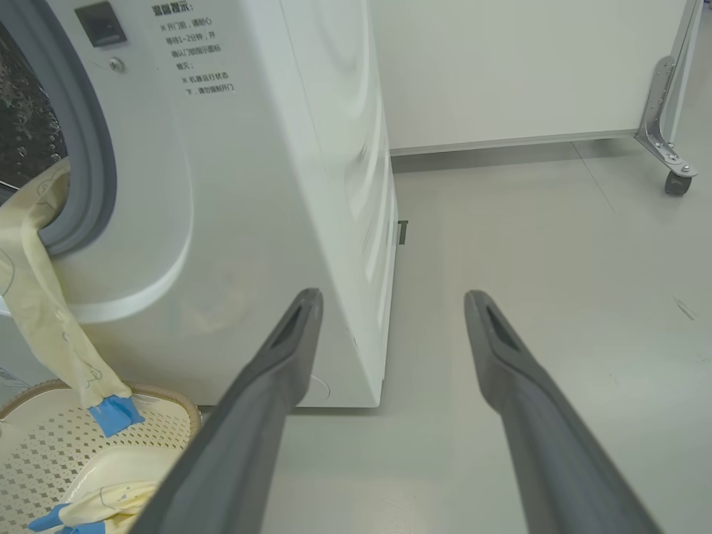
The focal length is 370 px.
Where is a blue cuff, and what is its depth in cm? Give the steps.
Location: (116, 414)
Opposite edges: (99, 425), (133, 404)
Apparent size = √((133 - 99)² + (425 - 404)²) = 40 px
True size ≈ 3.7 cm
Depth = focal length × true size / apparent size = 370 × 3.7 / 40 = 34.2 cm
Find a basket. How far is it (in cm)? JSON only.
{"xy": [50, 458], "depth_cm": 39.7}
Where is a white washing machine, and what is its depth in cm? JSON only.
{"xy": [202, 101], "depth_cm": 18.8}
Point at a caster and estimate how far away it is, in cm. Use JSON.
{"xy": [677, 182], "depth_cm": 65.5}
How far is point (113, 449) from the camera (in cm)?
44.2
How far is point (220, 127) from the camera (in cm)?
19.7
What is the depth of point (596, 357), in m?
0.458
